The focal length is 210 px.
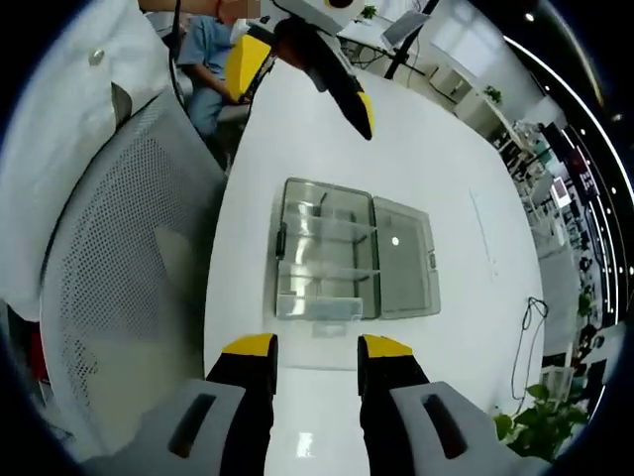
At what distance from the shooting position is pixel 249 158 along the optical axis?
0.293 meters

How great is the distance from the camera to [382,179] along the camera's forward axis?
353 millimetres

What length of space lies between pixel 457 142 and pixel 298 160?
2.000 feet

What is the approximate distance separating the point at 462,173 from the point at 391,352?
0.603 m

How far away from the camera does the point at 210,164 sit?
0.790 ft

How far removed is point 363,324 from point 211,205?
259 mm

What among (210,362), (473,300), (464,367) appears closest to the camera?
(210,362)

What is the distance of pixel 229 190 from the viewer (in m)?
0.266

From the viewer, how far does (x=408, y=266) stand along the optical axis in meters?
0.278

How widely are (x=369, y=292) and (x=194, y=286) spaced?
215 millimetres

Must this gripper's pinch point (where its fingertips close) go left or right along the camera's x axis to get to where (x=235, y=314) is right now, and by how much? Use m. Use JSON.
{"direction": "left", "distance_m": 0.098}

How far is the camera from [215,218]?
26.9 cm

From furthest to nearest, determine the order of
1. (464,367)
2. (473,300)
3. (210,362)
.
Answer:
(473,300) → (464,367) → (210,362)

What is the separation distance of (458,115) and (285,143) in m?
3.973

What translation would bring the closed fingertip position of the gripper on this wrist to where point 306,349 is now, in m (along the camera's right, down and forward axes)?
(-0.017, 0.064, 0.100)

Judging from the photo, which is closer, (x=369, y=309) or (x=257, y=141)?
(x=369, y=309)

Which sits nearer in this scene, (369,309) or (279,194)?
(369,309)

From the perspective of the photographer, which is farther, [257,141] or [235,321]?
[257,141]

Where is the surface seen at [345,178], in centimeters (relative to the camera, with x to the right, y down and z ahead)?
(4.5, -10.6, 32.9)

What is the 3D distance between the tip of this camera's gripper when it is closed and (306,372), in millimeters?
129

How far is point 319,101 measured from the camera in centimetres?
39.4

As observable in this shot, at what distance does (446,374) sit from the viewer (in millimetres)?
257

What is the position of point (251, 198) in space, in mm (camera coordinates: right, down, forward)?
(-90, -60, 271)

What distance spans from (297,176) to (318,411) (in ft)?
1.073

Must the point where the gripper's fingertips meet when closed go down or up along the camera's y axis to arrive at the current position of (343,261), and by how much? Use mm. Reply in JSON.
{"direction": "up", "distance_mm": 37}

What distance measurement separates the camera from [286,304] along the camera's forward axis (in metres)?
0.193

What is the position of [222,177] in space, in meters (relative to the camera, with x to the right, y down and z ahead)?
(-0.138, -0.095, 0.271)
